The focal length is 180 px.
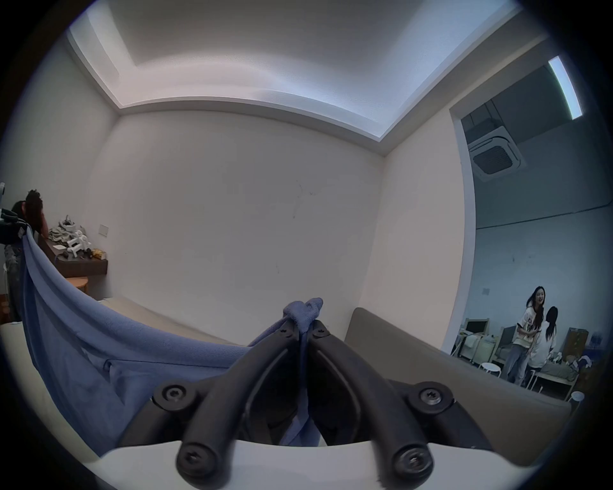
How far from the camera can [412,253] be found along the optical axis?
933 millimetres

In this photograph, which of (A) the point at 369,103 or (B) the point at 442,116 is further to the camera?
(A) the point at 369,103

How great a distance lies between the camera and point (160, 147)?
1.149 m

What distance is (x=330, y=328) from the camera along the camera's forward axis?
1.306m

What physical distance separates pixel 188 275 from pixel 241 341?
2.085ft

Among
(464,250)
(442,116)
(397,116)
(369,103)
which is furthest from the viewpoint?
(369,103)

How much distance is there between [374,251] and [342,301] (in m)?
0.464

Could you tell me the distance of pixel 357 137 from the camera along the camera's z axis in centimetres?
136.5

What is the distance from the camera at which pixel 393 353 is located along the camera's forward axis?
2.435 feet

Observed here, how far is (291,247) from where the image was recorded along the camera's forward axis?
4.272ft

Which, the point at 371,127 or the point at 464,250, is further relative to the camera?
the point at 371,127

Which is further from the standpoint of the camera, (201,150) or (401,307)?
(201,150)

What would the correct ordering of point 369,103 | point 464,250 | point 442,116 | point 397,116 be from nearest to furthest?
point 464,250, point 442,116, point 397,116, point 369,103

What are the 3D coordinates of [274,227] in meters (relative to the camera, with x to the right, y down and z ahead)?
(-0.230, -0.130, 1.290)

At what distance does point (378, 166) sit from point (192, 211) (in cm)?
161.2

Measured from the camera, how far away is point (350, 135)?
1360 mm

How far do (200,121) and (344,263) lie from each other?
1804 millimetres

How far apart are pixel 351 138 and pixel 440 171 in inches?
34.20

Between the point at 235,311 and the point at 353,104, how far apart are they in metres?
2.062

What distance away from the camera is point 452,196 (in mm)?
700

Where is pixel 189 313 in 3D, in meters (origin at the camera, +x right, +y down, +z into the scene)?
(-0.893, 0.518, 1.130)

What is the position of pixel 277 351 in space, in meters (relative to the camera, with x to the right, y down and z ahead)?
(-0.014, 0.049, 0.075)

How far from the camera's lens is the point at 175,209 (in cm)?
116.2
